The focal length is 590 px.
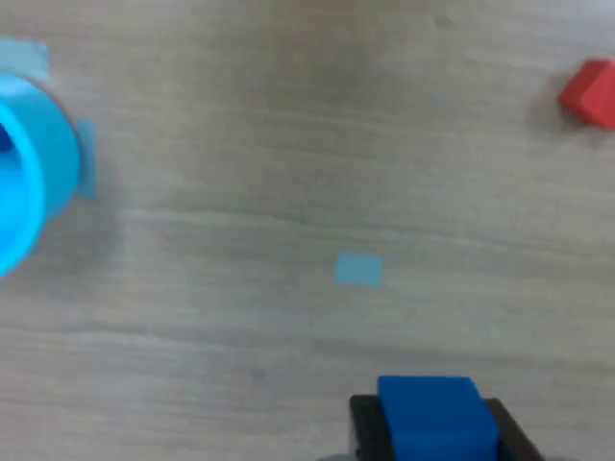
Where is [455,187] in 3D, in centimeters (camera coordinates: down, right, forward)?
(-2.5, 8.5, 33.6)

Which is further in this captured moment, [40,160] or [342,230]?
[342,230]

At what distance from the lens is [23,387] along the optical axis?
369 mm

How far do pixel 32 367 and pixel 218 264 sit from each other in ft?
0.44

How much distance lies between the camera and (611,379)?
378 mm

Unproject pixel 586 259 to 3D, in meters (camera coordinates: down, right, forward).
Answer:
(0.016, 0.166, 0.352)

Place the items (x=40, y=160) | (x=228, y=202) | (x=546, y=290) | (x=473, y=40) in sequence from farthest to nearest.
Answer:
(x=546, y=290), (x=228, y=202), (x=473, y=40), (x=40, y=160)

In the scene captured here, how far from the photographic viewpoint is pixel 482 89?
31.9cm

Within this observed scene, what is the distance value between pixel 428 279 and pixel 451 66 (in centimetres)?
12.3

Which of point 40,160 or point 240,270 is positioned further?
point 240,270

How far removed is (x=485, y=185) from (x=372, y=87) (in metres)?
0.09

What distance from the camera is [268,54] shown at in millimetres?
310

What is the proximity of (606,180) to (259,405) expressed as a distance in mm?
248

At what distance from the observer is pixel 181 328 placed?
359 millimetres

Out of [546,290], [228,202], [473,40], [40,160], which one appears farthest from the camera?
[546,290]

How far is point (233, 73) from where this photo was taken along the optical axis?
313mm

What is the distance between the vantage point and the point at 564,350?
0.37m

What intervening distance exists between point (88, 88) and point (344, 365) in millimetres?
219

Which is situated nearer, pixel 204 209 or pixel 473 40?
pixel 473 40

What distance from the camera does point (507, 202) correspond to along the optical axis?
13.35 inches

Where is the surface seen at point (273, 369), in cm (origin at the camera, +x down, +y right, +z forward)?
(8.6, -2.1, 36.9)

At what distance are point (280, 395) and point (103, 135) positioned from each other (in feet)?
0.62

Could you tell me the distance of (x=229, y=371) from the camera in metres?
0.37
